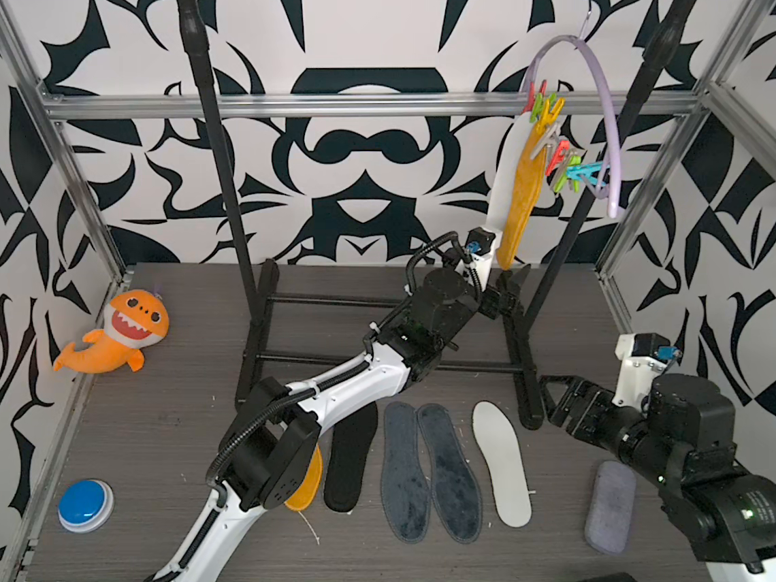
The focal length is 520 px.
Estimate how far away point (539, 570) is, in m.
0.814
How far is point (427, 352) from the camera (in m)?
0.715
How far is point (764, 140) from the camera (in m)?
0.790
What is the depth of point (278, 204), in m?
1.143
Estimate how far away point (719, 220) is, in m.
0.918
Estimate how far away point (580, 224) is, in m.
0.833
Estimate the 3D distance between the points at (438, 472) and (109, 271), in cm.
89.5
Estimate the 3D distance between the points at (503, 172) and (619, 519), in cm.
59.7
